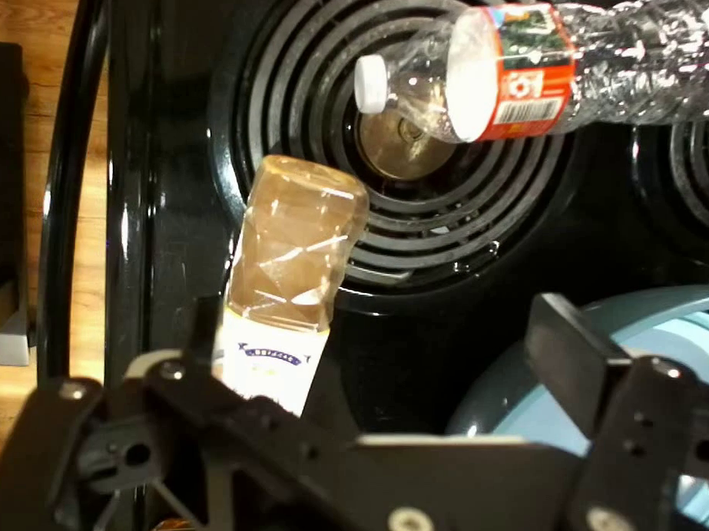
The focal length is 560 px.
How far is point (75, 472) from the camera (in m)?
0.088
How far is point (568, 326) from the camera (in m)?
0.141
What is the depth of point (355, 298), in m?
0.362
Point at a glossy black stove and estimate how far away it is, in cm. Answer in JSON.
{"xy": [607, 210], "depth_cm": 36.3}
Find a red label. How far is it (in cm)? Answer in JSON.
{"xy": [536, 63], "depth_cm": 25.2}
